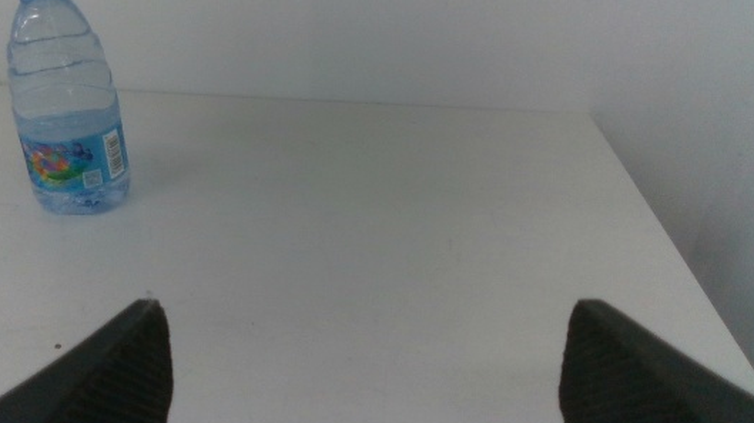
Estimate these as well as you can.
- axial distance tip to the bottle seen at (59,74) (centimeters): 29.2
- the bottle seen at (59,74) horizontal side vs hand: left
